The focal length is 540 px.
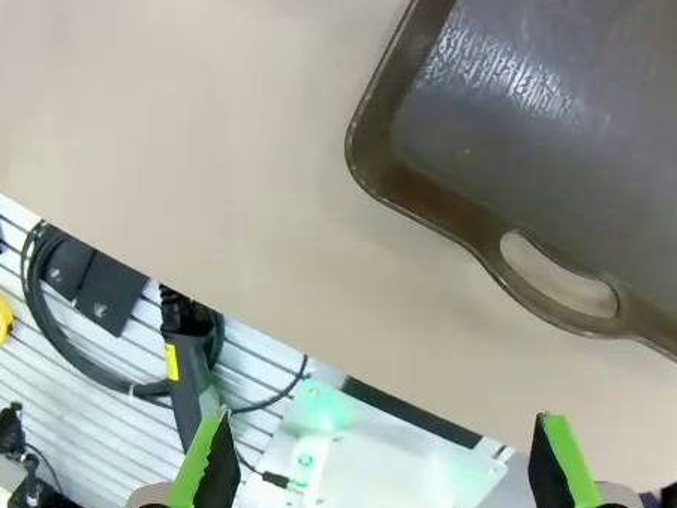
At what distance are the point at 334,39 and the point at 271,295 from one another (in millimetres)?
159

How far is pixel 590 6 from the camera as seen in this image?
0.243 metres

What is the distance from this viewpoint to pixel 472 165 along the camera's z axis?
0.288 meters

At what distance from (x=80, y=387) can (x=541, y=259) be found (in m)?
0.549

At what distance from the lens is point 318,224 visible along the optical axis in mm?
317

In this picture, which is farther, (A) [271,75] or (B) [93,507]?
(B) [93,507]

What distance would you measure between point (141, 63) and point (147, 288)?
10.81 inches

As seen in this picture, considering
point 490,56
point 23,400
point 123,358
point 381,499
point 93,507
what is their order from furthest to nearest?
point 93,507
point 23,400
point 123,358
point 381,499
point 490,56

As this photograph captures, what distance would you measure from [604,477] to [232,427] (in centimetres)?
39.1

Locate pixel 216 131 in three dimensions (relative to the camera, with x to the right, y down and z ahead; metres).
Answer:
(-0.071, -0.071, 0.306)

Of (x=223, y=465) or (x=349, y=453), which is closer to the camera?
(x=223, y=465)

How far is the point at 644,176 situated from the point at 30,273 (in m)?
0.567

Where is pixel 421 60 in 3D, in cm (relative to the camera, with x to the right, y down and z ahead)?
(4.2, -10.1, 27.0)

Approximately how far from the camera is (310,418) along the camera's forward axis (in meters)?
0.537

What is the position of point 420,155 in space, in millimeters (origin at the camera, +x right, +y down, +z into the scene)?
(44, -54, 291)

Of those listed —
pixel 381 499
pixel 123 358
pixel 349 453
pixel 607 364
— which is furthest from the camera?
pixel 123 358

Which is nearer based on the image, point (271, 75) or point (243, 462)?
point (271, 75)

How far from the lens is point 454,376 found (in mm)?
340

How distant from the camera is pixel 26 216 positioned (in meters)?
0.521

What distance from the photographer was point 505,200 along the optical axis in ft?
0.958

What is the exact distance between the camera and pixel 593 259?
296 mm

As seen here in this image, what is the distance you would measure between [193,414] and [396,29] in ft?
1.378

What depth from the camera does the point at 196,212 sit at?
0.326 metres
